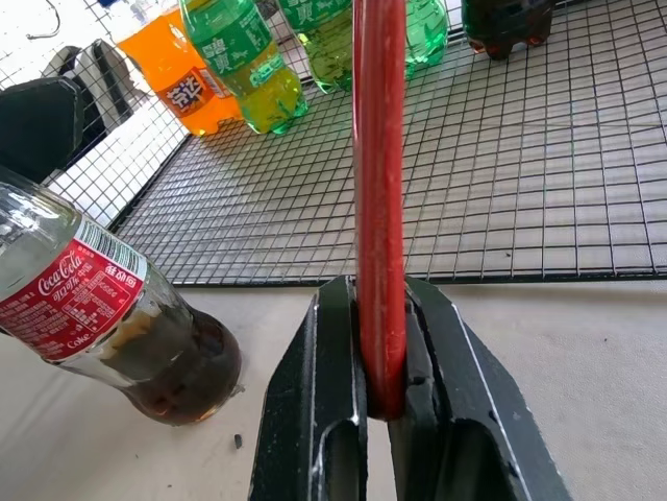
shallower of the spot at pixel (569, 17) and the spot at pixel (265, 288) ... The spot at pixel (265, 288).
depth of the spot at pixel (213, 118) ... 17 inches.
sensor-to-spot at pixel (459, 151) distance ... 10 inches.
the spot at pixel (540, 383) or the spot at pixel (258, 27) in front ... The spot at pixel (540, 383).
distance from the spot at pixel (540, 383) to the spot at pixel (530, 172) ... 5 inches.
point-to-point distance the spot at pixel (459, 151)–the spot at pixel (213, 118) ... 11 inches.
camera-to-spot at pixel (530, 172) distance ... 9 inches.
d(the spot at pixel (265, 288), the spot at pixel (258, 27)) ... 8 inches.
